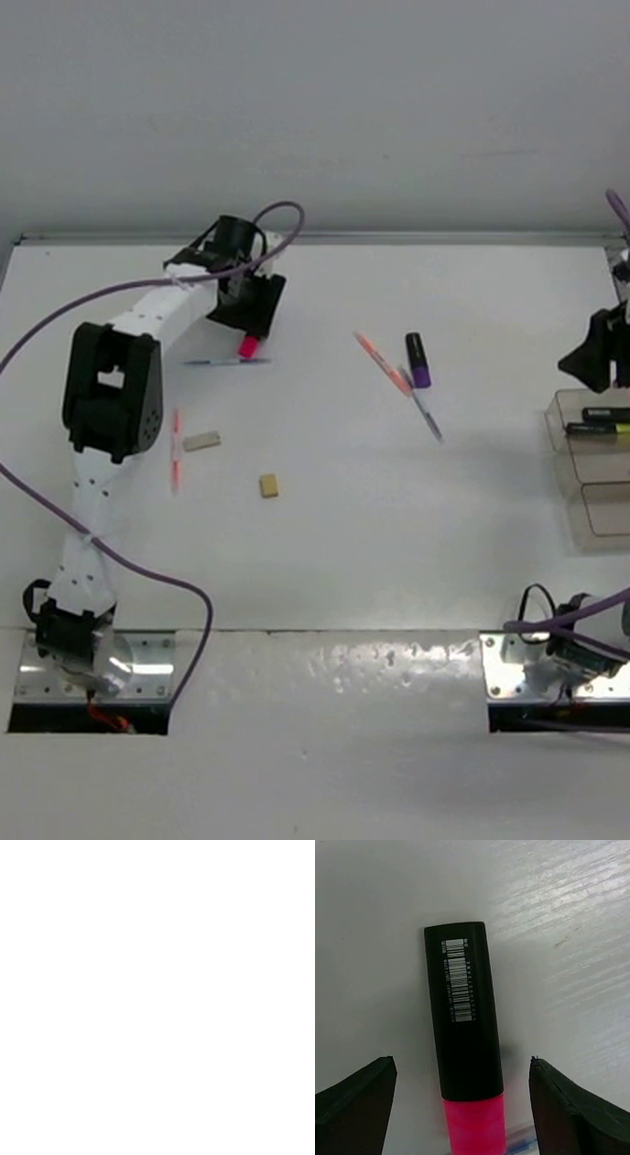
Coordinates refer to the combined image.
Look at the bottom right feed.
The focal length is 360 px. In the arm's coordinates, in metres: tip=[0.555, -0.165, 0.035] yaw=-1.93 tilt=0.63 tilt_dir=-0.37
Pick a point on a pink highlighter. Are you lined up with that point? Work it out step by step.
Pink highlighter: pixel (464, 1021)
Where the gripper would land if lowered vertically: (458, 1065)
Offset right in the image ≈ 0.002 m
Offset up in the image ≈ 0.019 m
Image right, in the arm's axes = (cos(yaw), sin(yaw)) = (cos(-1.93), sin(-1.93)) = (-0.352, -0.936)
Image up, in the arm's axes = (-sin(yaw), cos(yaw)) = (0.936, -0.352)
Move = offset right * image right + offset up * image up = 0.002 * (-0.352, -0.936) + 0.019 * (0.936, -0.352) = (0.017, -0.009) m
New position = tip + move = (0.555, -0.165) + (0.017, -0.009) = (0.572, -0.174) m
Length of the move = sqrt(0.017^2 + (-0.009)^2) = 0.019 m
Lined up (within 0.02 m)? 0.019 < 0.02, so yes
